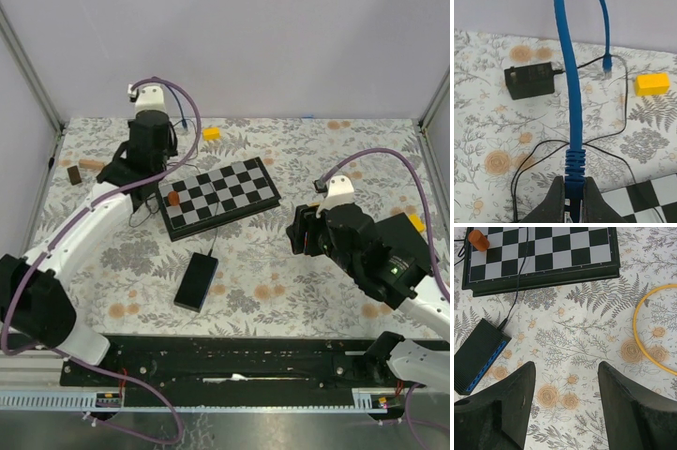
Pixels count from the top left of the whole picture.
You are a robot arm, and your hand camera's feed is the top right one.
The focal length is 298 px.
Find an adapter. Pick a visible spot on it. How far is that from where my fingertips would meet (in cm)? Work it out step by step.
Where the fingertips would meet: pixel (577, 179), depth: about 14.9 cm
Adapter: pixel (530, 81), depth: about 44.7 cm
Forward = object depth - fingertip depth = 44.7 - 14.9 = 29.8 cm
Right of the fingertips: about -7.5 cm
Down from the fingertips: about -11.0 cm
Straight-line distance = sqrt(forward^2 + right^2 + down^2) = sqrt(29.8^2 + (-7.5)^2 + (-11.0)^2) = 32.6 cm
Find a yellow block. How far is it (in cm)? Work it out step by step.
Position in the image: (651, 84)
Edge pixels: (634, 86), (669, 83)
Span in pixels = sqrt((669 - 634)^2 + (86 - 83)^2) = 35 px
Real span: about 5.6 cm
Depth = focal length * real span / span in pixels = 298 * 5.6 / 35 = 47.7 cm
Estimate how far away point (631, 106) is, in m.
0.482
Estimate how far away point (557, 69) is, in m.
0.508
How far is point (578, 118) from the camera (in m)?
0.142
